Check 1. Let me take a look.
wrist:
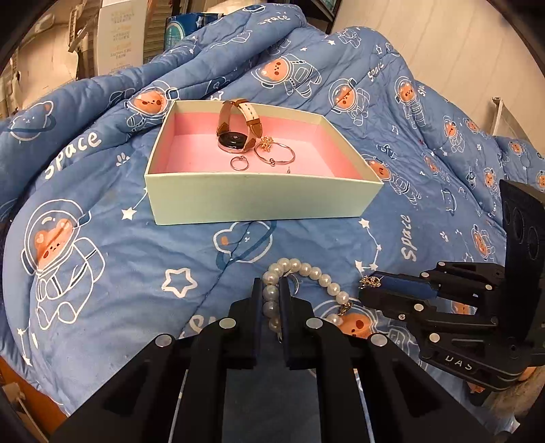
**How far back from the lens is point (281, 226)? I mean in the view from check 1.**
around 0.177 m

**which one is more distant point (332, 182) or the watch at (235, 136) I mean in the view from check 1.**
the watch at (235, 136)

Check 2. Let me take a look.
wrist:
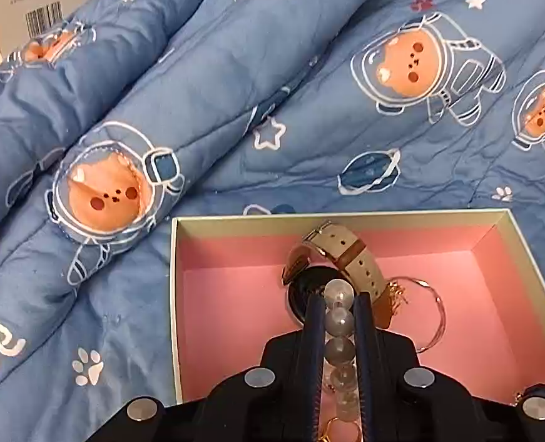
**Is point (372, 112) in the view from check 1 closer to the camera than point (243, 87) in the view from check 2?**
no

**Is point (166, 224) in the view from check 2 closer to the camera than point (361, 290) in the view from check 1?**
no

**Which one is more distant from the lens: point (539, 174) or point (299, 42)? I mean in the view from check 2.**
point (539, 174)

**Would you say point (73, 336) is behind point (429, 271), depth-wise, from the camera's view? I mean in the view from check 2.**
no

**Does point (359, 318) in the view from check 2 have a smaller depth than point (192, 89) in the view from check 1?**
yes

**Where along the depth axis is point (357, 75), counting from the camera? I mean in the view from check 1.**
around 0.296 m

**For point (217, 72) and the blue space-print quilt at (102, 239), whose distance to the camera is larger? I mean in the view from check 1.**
point (217, 72)

